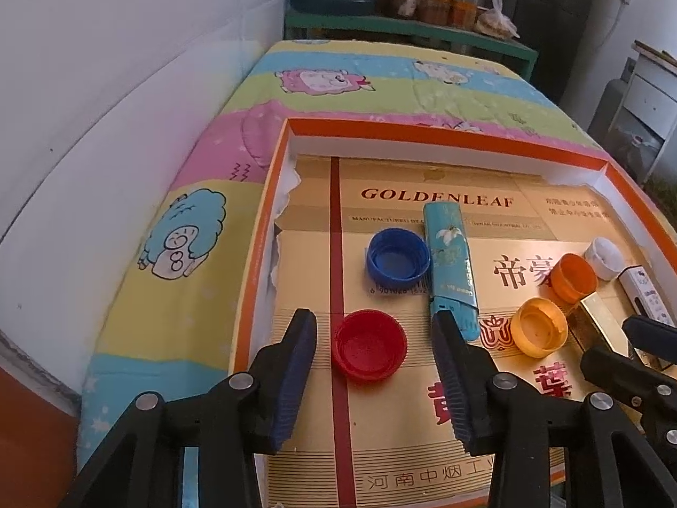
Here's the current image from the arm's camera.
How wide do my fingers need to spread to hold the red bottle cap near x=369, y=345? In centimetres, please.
3
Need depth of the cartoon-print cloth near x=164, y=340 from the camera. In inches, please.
5
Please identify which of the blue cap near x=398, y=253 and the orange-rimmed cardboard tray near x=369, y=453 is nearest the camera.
orange-rimmed cardboard tray
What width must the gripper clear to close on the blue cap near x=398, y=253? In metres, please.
0.03
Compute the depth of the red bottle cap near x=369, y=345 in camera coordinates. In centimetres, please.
14
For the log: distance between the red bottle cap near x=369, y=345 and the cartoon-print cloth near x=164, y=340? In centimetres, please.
10
